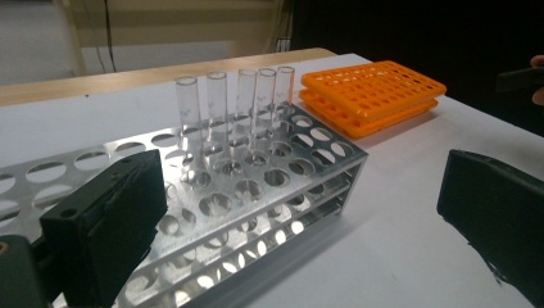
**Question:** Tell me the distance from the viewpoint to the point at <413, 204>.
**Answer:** Roughly 29.8 centimeters from the viewpoint.

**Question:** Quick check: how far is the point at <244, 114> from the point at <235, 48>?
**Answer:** It's about 173.7 centimeters.

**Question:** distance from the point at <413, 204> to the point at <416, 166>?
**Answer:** I get 7.8 centimeters.

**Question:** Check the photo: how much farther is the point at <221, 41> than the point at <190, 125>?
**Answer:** The point at <221, 41> sits 153.5 centimeters further back.

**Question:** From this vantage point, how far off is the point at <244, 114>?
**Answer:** The depth is 24.0 centimeters.

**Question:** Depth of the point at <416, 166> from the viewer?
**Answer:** Somewhere near 35.7 centimeters.

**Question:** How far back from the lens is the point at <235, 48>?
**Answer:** It's roughly 183.0 centimeters from the lens.

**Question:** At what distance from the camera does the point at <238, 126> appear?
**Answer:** That's 22.9 centimeters.

